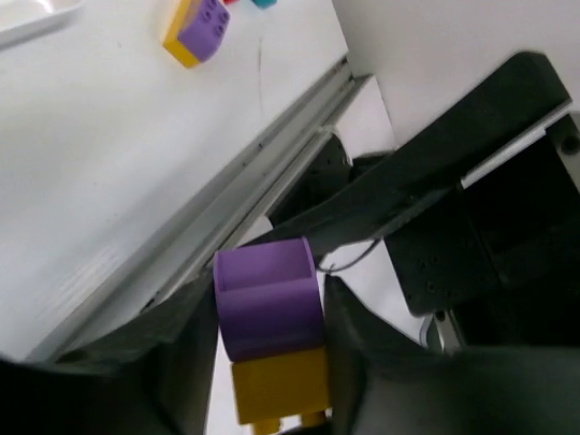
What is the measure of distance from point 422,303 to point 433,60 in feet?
1.94

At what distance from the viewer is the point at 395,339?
8.5 centimetres

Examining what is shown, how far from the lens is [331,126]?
60.4 centimetres

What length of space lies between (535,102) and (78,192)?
0.29 metres

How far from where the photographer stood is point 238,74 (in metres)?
0.46

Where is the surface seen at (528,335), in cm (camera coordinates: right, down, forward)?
(8.2, 4.0, 14.2)

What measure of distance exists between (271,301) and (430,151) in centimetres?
7.2

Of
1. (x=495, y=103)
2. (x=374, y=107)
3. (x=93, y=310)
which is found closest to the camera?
(x=495, y=103)

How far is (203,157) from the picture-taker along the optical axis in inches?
15.95

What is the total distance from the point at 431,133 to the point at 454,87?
60.7cm

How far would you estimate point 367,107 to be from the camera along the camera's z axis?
698 millimetres

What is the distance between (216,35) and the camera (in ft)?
1.23

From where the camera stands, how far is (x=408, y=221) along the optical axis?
18.5cm

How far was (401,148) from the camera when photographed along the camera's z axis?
14.7cm

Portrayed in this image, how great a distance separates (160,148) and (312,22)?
34.0cm

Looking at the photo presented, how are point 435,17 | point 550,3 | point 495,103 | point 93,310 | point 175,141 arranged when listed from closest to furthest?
1. point 495,103
2. point 93,310
3. point 175,141
4. point 550,3
5. point 435,17

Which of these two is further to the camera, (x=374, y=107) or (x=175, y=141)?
(x=374, y=107)

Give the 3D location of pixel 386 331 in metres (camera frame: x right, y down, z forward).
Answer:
(0.021, 0.025, 0.090)

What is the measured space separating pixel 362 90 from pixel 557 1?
27.9cm

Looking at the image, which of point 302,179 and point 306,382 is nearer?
point 306,382

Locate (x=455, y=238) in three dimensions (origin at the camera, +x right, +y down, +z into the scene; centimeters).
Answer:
(6.5, 0.8, 16.5)

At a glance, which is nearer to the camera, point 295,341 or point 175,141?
point 295,341

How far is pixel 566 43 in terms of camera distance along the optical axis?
1.898 ft
